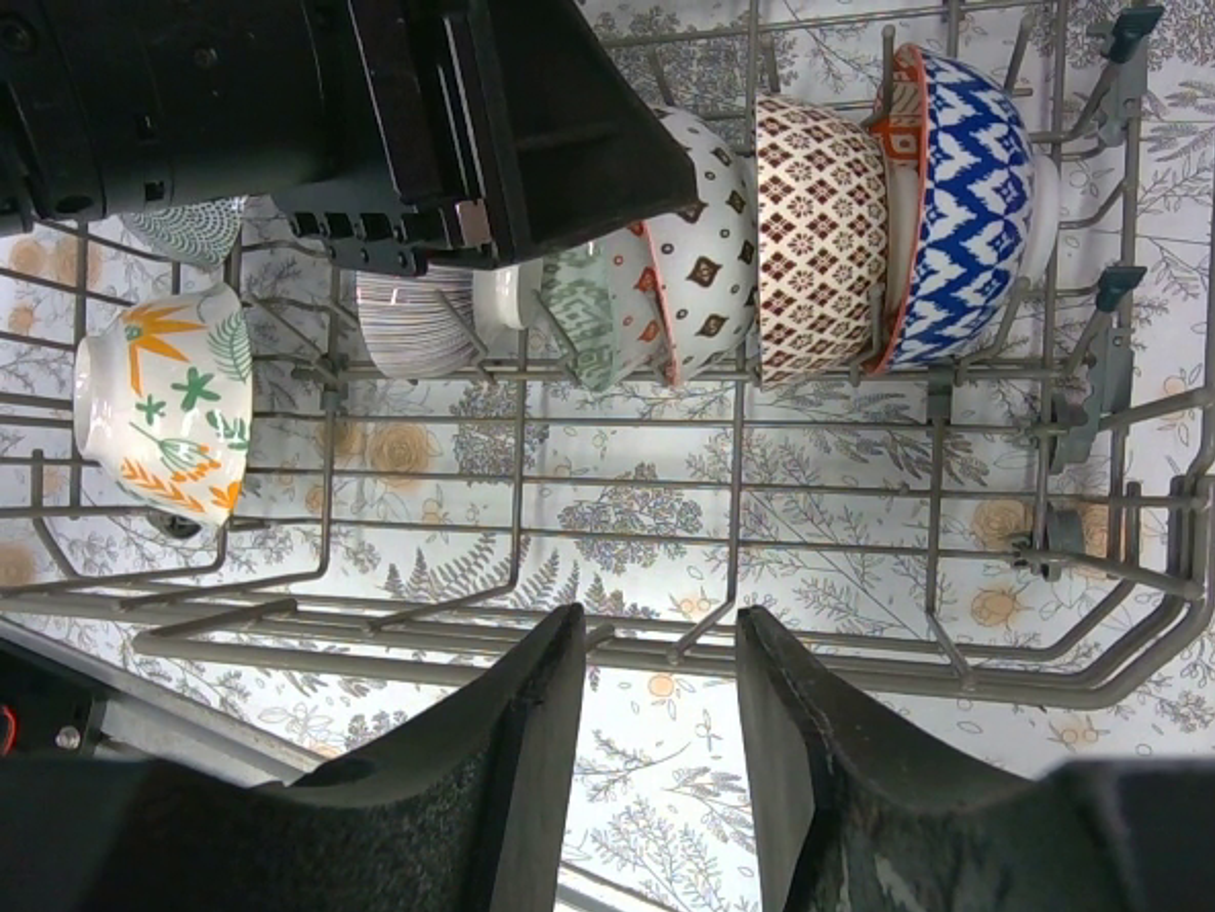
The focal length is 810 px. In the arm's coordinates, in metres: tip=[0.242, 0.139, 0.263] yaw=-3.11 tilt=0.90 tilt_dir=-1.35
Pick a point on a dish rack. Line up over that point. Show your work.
Dish rack: pixel (1091, 404)
Where the gripper would land: (787, 542)
Gap right in the image ~ 0.120 m
Gap up in the image ~ 0.055 m
Image right, in the arm's axes = (cos(yaw), sin(yaw)) = (cos(-3.11), sin(-3.11)) = (-1.000, -0.032)
Image up, in the arm's axes = (-sin(yaw), cos(yaw)) = (0.032, -1.000)
Move = gap right * image right + gap up * image up = 0.120 * (-1.000, -0.032) + 0.055 * (0.032, -1.000) = (-0.118, -0.059) m
New position = tip + move = (0.242, 0.139) + (-0.118, -0.059) = (0.124, 0.080) m
Distance to move = sqrt((-0.118)**2 + (-0.059)**2) = 0.132 m
Lined up already (within 0.02 m)? 0.132 >= 0.02, so no
